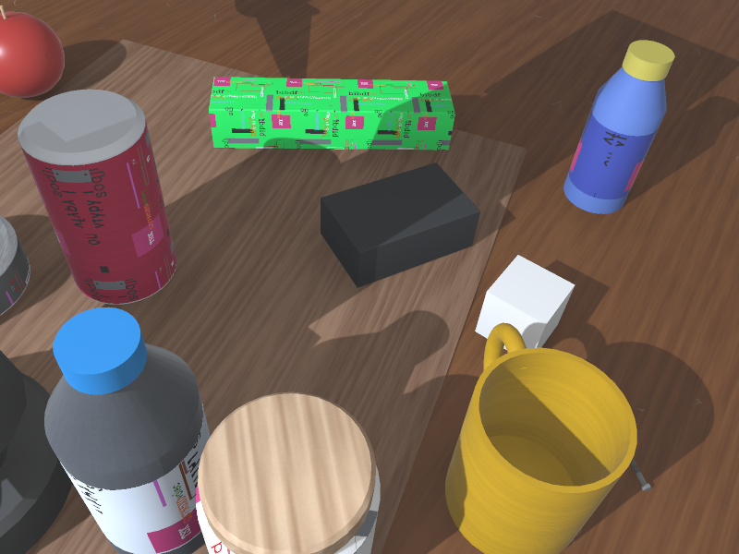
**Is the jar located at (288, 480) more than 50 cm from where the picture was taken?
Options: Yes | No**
No

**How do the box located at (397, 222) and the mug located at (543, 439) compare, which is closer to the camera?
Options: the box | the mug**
the mug

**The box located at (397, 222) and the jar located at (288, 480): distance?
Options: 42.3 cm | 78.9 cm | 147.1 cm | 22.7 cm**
22.7 cm

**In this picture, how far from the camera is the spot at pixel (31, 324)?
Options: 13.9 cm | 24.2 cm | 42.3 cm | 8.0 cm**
42.3 cm

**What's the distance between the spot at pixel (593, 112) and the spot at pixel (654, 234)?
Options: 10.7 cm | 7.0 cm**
10.7 cm

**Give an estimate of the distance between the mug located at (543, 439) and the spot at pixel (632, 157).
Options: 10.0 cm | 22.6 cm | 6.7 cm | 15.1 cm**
22.6 cm

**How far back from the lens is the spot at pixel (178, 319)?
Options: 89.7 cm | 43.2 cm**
43.2 cm

